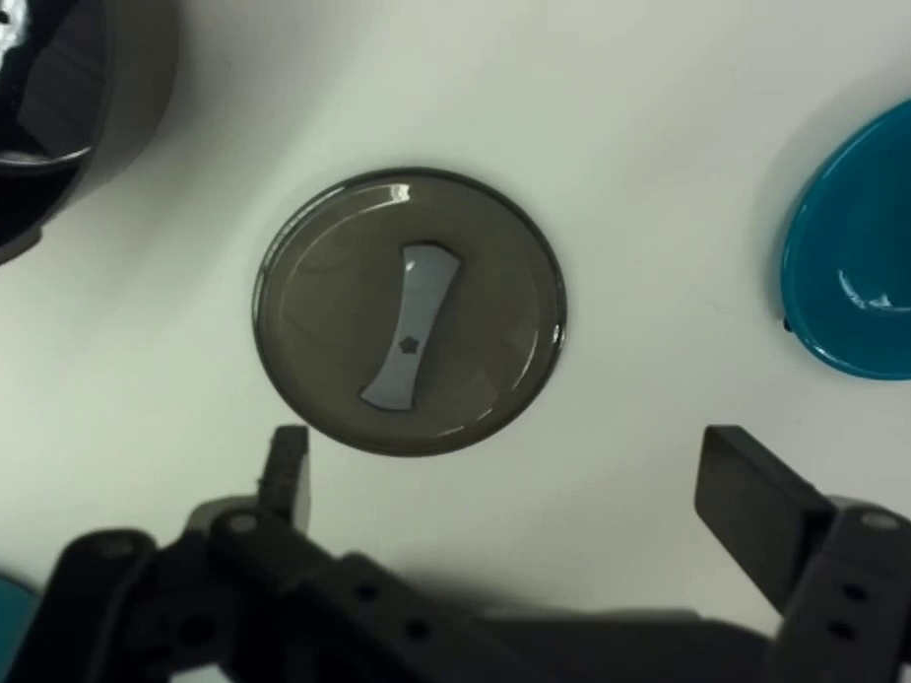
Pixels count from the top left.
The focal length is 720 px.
Is the breadth of the lid smaller than 3 inches?
Answer: no
How far away does the lid sit from the point where this was shot in inches? Leave out the unit.
Answer: 10.1
